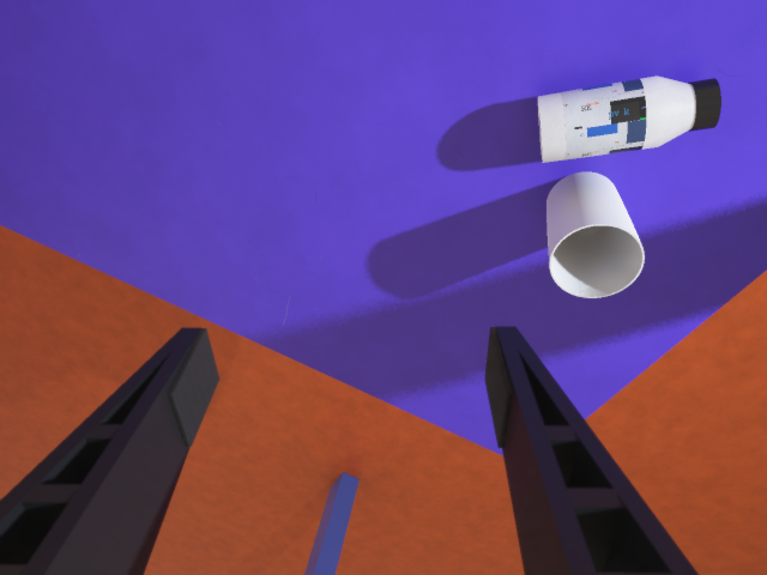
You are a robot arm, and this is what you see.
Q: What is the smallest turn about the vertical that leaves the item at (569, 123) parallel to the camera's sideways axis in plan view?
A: 13 degrees
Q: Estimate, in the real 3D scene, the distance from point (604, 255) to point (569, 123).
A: 10.6 centimeters
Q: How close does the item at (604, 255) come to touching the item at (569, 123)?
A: 2.2 centimeters
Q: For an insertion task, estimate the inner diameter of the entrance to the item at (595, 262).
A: 5.5 centimeters
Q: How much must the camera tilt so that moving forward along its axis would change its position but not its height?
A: 52 degrees
